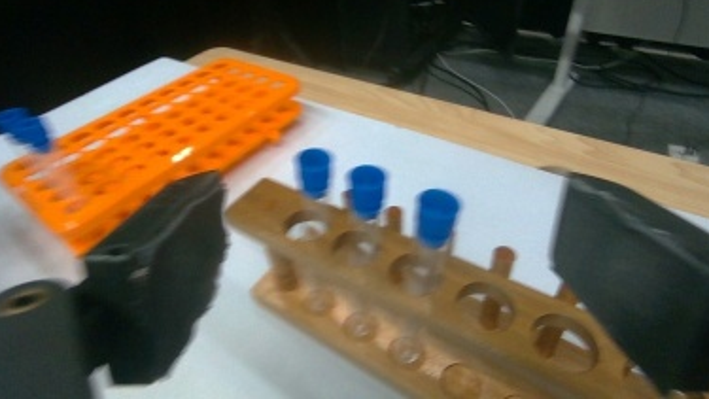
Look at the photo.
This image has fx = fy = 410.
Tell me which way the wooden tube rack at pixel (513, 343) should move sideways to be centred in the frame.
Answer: Left.
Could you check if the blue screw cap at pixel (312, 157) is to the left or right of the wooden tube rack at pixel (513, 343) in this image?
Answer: Left.
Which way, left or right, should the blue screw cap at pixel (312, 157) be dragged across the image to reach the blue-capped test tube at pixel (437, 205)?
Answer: Right.
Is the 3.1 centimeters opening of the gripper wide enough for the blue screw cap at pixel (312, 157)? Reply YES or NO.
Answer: YES.
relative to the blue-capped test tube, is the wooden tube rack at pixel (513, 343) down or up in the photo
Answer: Down.
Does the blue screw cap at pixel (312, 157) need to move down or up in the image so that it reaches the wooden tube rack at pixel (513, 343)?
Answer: Down.
